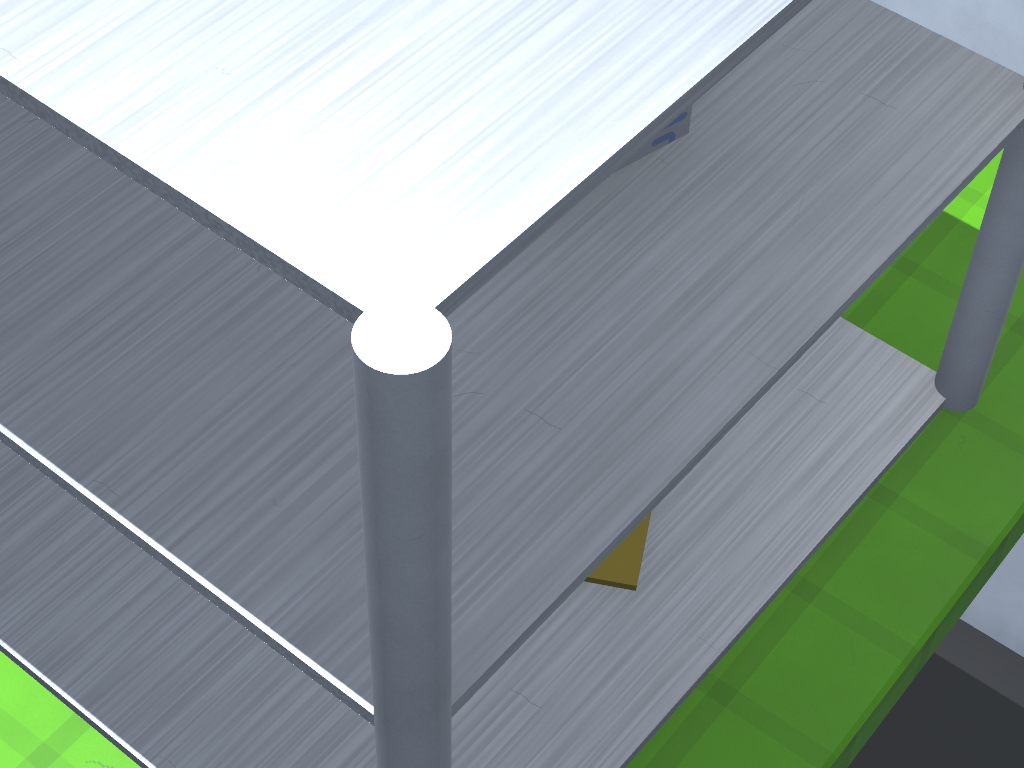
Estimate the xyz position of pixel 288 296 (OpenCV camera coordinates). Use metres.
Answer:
(-0.063, -0.025, 0.538)

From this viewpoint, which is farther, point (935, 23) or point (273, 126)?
point (935, 23)

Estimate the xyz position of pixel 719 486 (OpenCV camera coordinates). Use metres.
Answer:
(0.074, 0.036, 0.680)

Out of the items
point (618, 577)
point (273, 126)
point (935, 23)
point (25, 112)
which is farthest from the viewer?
point (935, 23)

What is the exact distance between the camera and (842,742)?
24.46 inches

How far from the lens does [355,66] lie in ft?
1.255

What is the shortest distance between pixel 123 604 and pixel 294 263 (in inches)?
12.70

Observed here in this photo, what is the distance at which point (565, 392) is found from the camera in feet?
1.699

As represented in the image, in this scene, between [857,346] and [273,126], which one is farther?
[857,346]

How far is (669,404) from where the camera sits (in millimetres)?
516

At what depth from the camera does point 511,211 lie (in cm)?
35.7

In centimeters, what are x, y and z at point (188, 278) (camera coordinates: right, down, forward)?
(-9.2, -3.0, 54.1)

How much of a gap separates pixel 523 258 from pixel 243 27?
174 mm

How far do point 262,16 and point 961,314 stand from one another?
0.359m

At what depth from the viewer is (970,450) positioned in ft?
2.296

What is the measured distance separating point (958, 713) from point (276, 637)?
108.0 centimetres

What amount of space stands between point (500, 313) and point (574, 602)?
0.147m

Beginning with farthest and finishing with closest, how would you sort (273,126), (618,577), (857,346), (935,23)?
(935,23)
(857,346)
(618,577)
(273,126)

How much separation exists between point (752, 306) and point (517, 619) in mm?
125

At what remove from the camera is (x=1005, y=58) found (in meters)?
1.142

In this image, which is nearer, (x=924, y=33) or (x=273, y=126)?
(x=273, y=126)

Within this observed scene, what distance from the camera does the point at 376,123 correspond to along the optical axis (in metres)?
0.372

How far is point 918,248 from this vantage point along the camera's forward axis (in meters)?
0.766
